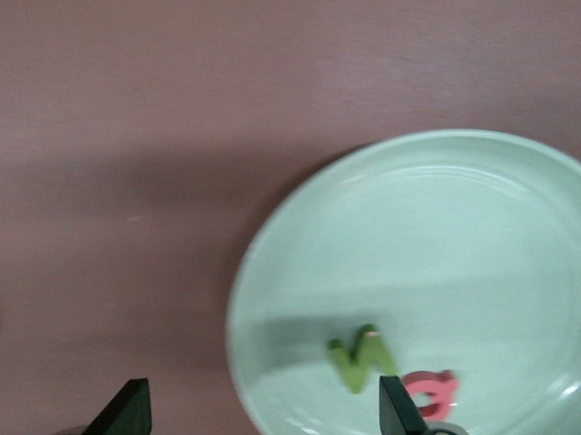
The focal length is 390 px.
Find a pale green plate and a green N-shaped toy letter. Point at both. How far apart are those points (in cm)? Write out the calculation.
Pale green plate: pixel (461, 241), depth ≈ 19.3 cm
Green N-shaped toy letter: pixel (353, 365), depth ≈ 20.9 cm
Gap in the image plane ≈ 8.4 cm
Depth gap = 20.9 − 19.3 = 1.6 cm
Distance = √(gap in the image plane² + depth gap²) = √(8.4² + 1.6²) = 8.6 cm
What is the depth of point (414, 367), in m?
0.212
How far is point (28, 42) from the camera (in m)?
0.181
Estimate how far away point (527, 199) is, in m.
0.184
